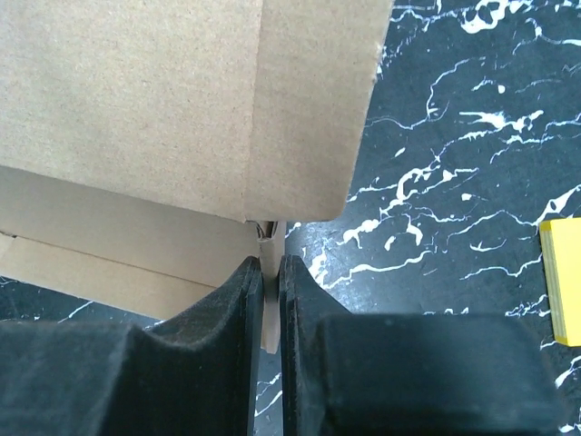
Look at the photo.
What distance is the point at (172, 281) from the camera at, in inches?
roughly 8.6 in
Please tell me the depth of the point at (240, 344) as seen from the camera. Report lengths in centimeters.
roughly 8.3 cm
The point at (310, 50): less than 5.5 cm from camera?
no
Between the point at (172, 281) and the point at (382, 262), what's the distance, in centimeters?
roughly 14.6 cm
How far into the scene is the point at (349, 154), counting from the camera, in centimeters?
roughly 8.4 cm
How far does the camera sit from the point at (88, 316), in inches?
roughly 10.1 in
